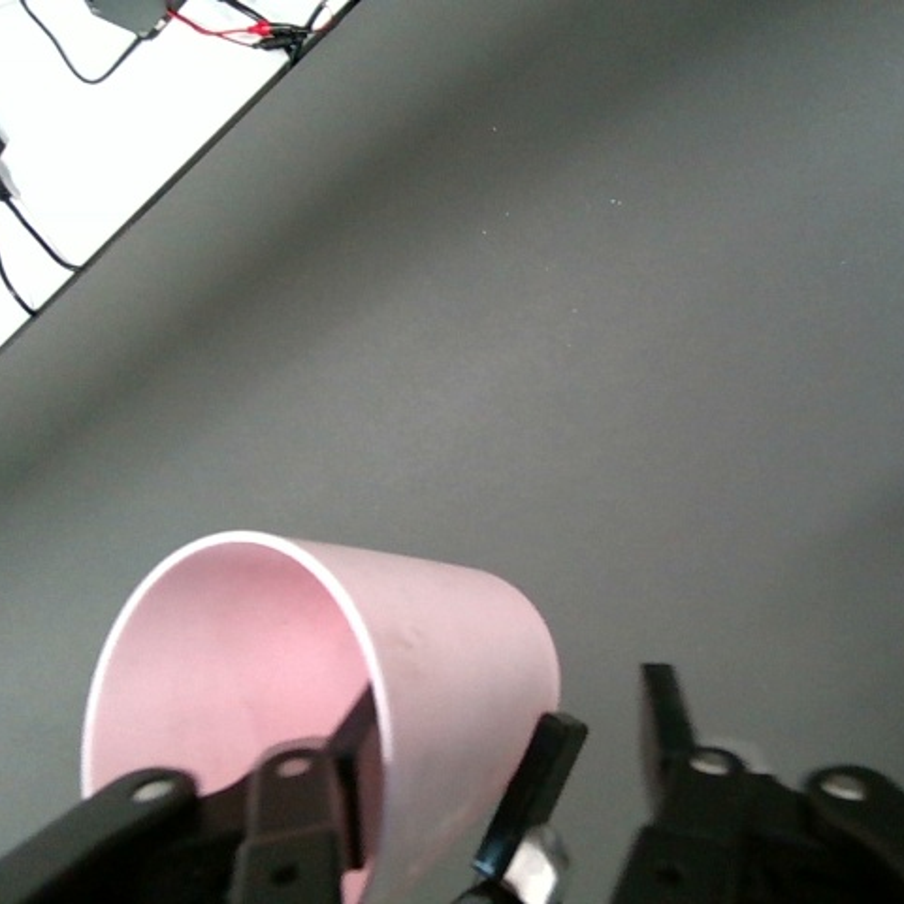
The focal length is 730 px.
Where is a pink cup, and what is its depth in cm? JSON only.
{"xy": [251, 639], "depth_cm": 17.1}
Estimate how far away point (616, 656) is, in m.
0.565
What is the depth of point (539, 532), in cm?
57.1
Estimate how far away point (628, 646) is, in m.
0.561
